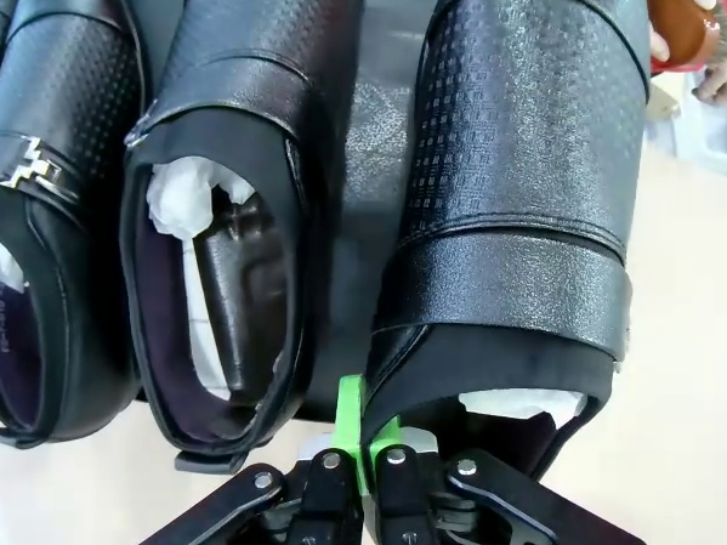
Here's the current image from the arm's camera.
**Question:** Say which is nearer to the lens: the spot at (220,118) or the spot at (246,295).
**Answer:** spot at (220,118)

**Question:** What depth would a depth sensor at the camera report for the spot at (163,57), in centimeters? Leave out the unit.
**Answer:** 19

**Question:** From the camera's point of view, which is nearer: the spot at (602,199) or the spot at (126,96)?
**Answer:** spot at (602,199)

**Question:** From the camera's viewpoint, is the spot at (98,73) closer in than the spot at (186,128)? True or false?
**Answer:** False.

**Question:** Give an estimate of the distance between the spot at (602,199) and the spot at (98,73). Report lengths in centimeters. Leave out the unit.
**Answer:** 21

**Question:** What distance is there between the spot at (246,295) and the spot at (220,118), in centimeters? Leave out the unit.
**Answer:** 8

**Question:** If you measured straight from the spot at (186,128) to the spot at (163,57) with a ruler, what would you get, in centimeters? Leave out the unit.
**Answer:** 12

